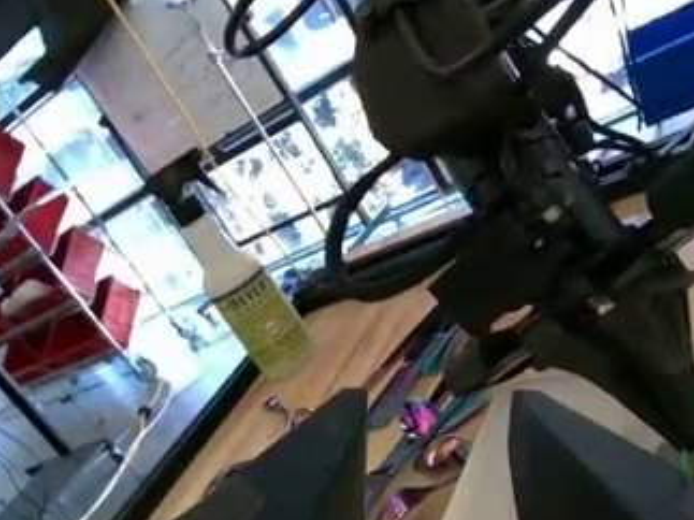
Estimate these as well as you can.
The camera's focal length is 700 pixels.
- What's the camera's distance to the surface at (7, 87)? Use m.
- About 3.69 meters.
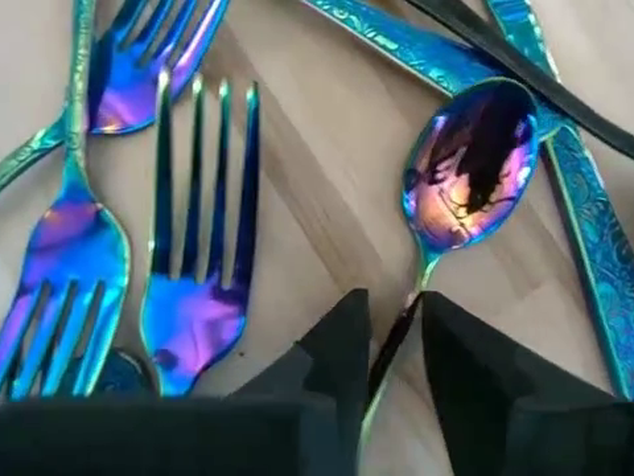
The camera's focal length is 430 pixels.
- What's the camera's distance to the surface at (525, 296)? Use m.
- About 0.11 meters.
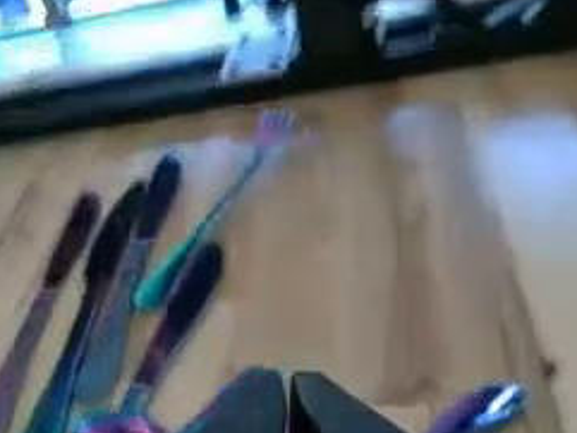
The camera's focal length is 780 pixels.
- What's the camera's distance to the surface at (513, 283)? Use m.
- About 0.36 meters.
